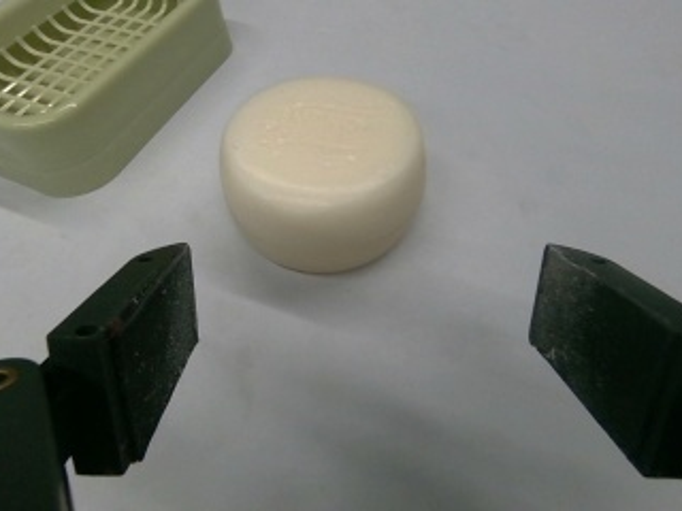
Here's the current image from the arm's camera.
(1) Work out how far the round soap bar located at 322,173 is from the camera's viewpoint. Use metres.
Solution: 0.132 metres.
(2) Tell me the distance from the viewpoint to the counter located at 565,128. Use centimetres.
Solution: 19.6 centimetres.
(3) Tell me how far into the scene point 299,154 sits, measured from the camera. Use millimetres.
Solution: 137 millimetres.
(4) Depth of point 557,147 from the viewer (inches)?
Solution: 7.5 inches.
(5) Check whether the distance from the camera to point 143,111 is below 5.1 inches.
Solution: No.
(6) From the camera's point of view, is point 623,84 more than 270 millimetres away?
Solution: No.
